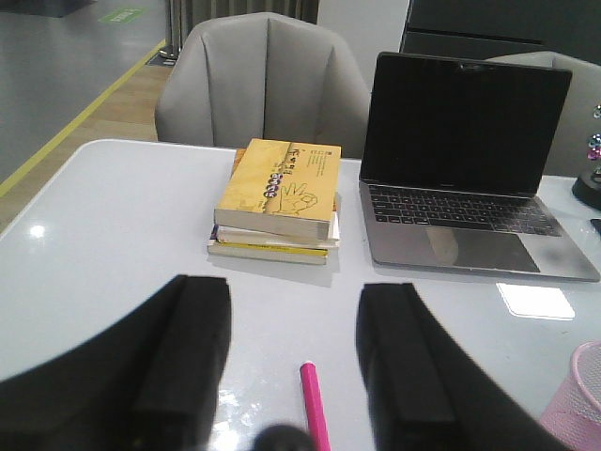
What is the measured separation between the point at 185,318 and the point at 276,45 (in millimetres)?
1026

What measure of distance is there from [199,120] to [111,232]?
45.7 centimetres

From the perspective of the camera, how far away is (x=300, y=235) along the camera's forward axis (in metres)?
0.572

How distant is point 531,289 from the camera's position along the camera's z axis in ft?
1.930

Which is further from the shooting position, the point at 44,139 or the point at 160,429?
the point at 44,139

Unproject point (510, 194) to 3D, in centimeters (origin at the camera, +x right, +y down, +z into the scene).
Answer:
(34.9, -1.8, 77.3)

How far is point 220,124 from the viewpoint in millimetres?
1056

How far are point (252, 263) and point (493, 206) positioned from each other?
0.405 m

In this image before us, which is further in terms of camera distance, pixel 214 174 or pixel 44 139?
pixel 44 139

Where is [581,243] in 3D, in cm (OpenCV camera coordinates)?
(41.5, 5.8, 68.7)

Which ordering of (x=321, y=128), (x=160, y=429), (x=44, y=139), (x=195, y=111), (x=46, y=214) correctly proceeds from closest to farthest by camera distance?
(x=160, y=429) → (x=46, y=214) → (x=195, y=111) → (x=321, y=128) → (x=44, y=139)

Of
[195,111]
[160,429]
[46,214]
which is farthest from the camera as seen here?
[195,111]

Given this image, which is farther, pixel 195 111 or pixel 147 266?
pixel 195 111

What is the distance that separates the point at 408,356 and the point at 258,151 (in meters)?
0.636

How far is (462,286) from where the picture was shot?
0.582 meters

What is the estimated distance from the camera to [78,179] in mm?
705

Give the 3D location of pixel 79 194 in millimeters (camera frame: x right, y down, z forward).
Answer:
(-323, -15, 675)

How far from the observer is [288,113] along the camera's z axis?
3.557ft

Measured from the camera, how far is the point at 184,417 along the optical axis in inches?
2.88

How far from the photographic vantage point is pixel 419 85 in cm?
70.3

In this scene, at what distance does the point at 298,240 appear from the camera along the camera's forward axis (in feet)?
1.910

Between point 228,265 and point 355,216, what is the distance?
0.707 feet

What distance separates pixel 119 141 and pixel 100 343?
2.644 feet
